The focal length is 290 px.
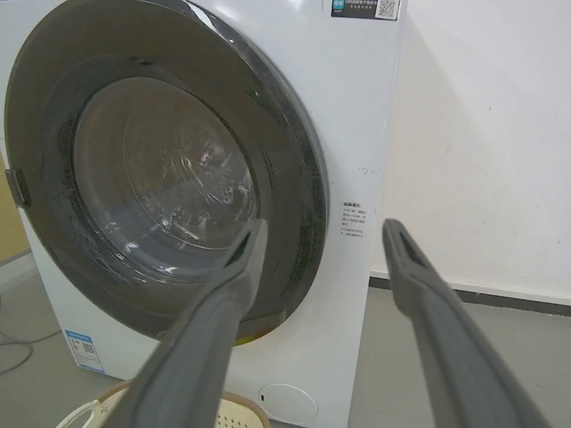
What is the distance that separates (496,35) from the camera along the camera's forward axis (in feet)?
2.008

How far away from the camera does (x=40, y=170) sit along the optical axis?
464 mm

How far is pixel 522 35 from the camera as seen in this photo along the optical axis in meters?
0.595

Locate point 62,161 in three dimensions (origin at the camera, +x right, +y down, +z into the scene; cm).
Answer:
(-33.3, -7.8, 46.8)

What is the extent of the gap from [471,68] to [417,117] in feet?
0.542

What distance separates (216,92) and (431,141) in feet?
2.064

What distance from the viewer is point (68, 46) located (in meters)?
0.360

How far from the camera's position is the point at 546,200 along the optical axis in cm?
71.0

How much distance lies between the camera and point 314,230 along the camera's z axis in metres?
0.336

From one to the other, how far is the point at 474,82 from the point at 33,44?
83.0 centimetres

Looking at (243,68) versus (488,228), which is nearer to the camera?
(243,68)

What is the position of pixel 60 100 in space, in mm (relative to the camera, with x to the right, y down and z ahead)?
(-303, -154, 417)

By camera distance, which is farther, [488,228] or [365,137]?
[488,228]

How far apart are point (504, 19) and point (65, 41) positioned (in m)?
0.827

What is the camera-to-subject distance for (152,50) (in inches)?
12.96

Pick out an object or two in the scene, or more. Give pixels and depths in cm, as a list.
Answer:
- small sticker (354, 219): 36.0 cm

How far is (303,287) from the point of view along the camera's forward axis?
365mm

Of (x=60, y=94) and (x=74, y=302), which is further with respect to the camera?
(x=74, y=302)
